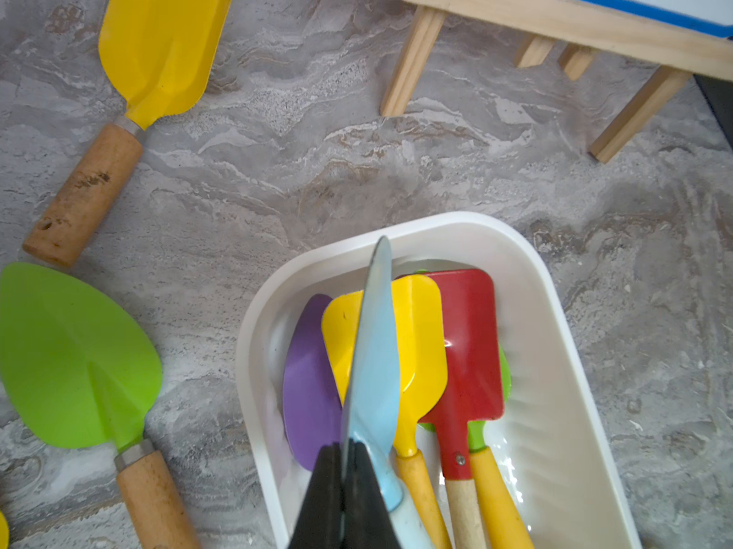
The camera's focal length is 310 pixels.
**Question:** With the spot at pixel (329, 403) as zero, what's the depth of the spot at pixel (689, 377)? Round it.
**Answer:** Depth difference is 4 inches.

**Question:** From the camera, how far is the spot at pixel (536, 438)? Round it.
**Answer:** Around 8 inches.

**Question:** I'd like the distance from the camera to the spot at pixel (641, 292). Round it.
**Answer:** Estimated at 11 inches.

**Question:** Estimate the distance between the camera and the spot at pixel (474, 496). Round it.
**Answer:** It's roughly 7 inches from the lens.

